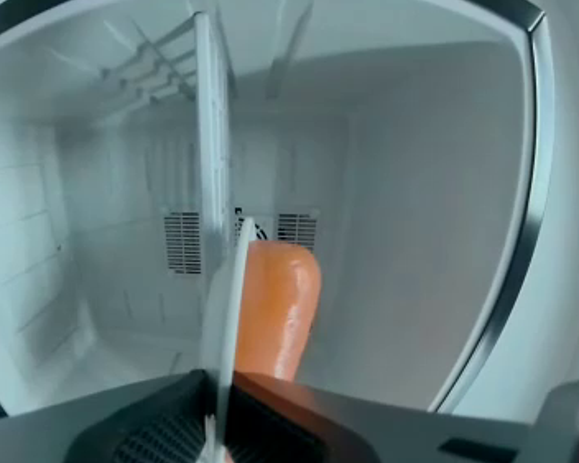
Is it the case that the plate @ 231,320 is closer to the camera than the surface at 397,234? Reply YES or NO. YES
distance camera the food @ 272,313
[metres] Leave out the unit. 0.111
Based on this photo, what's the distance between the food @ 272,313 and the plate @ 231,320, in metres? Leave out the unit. 0.025
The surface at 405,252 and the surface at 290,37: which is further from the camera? surface at 405,252
